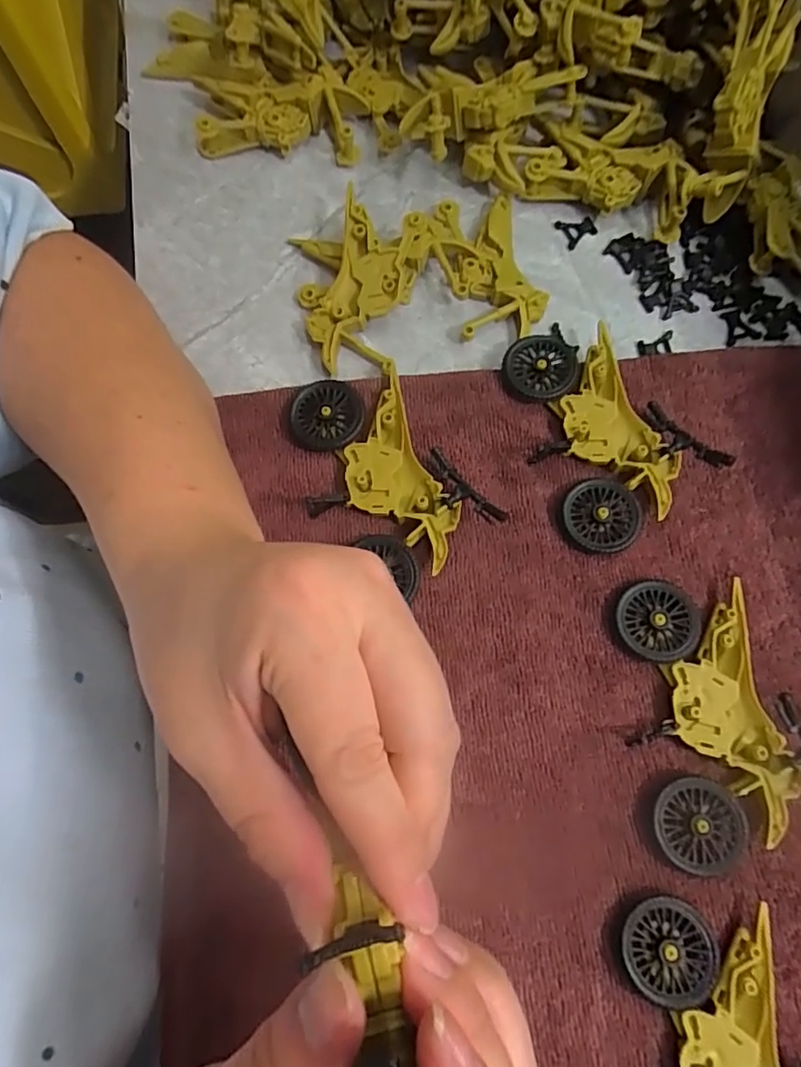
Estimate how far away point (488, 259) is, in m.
0.32
